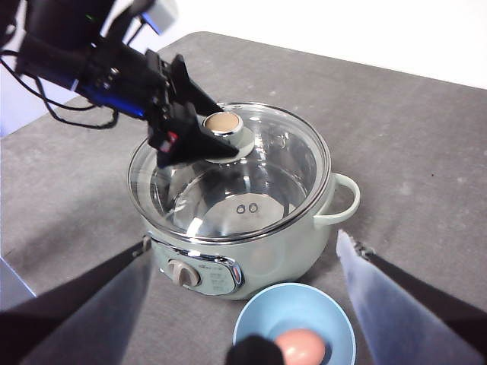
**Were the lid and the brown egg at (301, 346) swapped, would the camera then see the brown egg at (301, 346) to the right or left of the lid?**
left

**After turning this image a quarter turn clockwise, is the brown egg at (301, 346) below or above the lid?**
below

